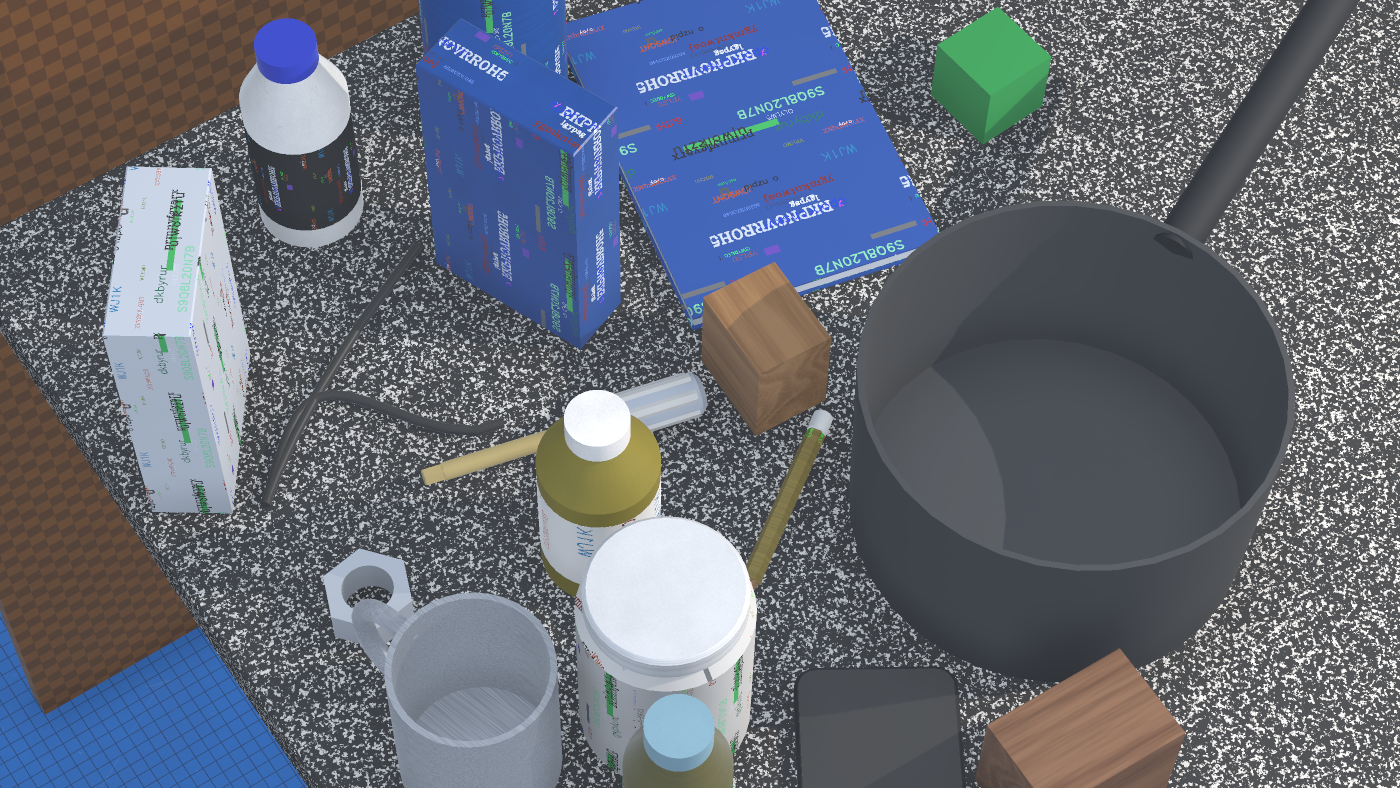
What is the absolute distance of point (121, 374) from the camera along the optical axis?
1338mm

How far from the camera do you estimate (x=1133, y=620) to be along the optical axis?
1354 mm

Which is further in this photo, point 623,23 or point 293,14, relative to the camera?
point 293,14

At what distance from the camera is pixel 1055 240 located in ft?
4.69

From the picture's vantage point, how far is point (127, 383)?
1.34m

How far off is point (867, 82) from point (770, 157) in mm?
80

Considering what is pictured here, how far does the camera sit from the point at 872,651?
55.50 inches

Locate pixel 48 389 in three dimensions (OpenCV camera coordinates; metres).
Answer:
(-0.325, -0.002, 1.484)

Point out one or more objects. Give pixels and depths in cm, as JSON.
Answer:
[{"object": "block", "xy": [765, 348], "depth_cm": 143.1}, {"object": "box", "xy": [178, 338], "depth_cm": 131.2}]

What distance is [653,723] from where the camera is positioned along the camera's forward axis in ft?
4.11

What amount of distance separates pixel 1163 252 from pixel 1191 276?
1.8 centimetres

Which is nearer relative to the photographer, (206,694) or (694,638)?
(694,638)

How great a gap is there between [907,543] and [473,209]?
278mm

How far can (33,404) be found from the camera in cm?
202.2

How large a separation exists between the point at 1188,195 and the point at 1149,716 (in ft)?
0.83

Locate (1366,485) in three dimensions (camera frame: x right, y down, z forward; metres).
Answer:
(0.328, 0.045, 1.462)

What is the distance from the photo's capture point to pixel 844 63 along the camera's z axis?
1584mm

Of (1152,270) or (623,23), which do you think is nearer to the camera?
(1152,270)
